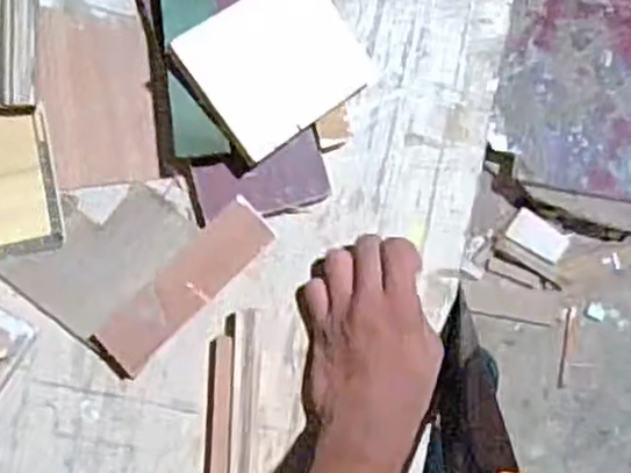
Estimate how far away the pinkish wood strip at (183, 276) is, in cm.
51.6
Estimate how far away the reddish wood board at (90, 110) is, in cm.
54.7
